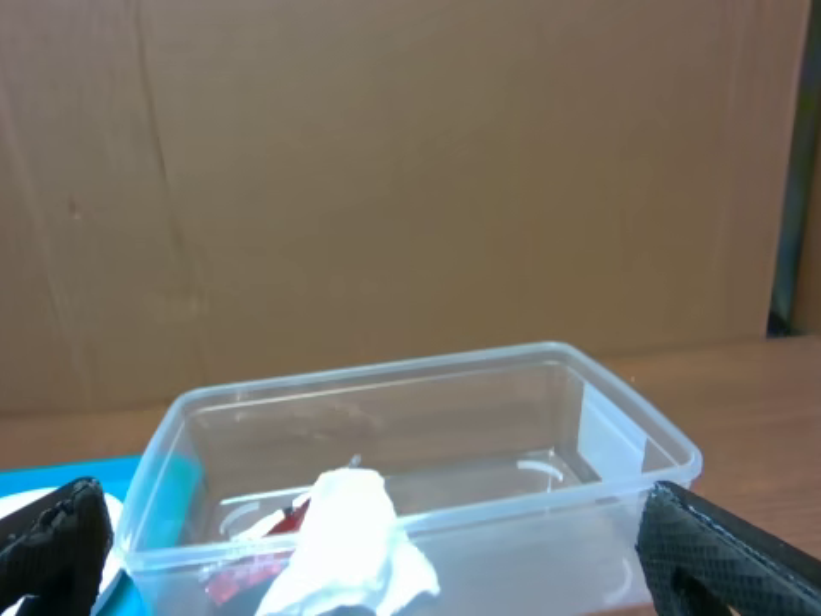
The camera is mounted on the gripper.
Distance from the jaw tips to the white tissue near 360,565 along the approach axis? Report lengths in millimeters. 135
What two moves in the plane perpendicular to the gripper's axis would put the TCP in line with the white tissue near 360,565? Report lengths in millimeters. 7 to the left / 172 down
